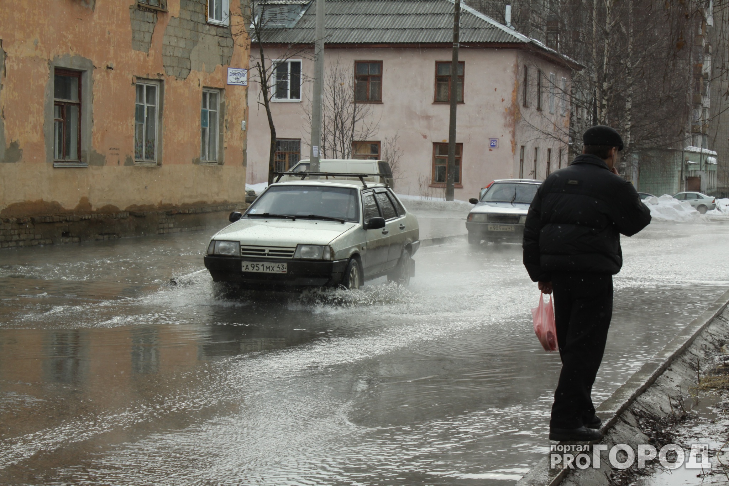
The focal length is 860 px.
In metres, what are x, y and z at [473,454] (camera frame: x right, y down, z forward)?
(0.60, 1.16, 4.77)

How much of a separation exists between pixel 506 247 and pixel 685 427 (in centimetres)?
1391

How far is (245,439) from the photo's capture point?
16.3 ft

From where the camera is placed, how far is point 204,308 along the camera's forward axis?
32.4 ft

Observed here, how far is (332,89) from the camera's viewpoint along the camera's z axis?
123 ft

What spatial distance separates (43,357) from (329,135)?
98.7 feet

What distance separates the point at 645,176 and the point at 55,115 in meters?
51.7

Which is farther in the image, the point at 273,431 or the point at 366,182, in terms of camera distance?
the point at 366,182

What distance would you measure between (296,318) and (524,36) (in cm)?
2997

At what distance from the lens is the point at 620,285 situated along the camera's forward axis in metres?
12.9

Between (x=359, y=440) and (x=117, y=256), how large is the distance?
10875 mm

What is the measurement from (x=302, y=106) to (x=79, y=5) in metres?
22.7

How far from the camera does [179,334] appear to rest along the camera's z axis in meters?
8.28

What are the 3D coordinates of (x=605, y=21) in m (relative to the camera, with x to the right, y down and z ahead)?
(10.37, -9.54, 37.25)

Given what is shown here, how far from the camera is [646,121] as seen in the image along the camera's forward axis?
137ft

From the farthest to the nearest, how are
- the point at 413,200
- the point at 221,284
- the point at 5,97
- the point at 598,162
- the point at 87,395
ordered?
the point at 413,200 > the point at 5,97 > the point at 221,284 > the point at 87,395 > the point at 598,162

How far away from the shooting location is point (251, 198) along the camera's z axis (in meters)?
25.7

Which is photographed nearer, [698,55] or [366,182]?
[366,182]

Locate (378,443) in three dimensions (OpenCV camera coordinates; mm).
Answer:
(80, 1140, 4930)

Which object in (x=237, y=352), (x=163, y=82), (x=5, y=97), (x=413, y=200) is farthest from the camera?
(x=413, y=200)

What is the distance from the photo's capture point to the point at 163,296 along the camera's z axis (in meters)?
10.7

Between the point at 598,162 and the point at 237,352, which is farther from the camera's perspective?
the point at 237,352

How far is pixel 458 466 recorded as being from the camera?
4.56 metres
